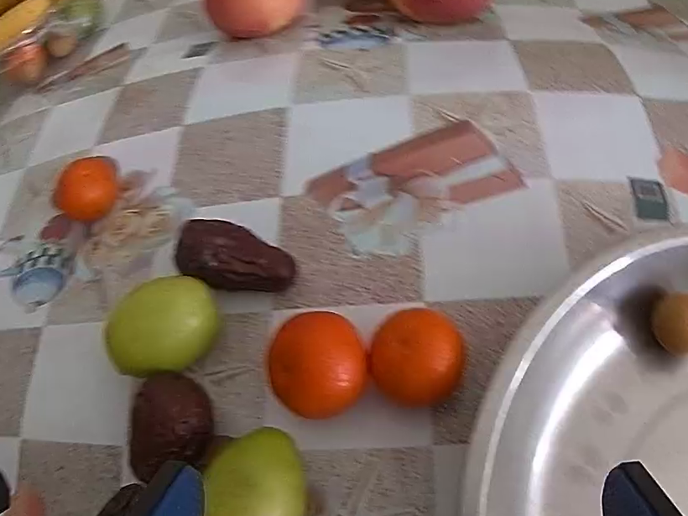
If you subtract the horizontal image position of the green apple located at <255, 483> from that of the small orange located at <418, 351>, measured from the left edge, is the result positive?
Yes.
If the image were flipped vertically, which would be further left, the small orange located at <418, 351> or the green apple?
The green apple.
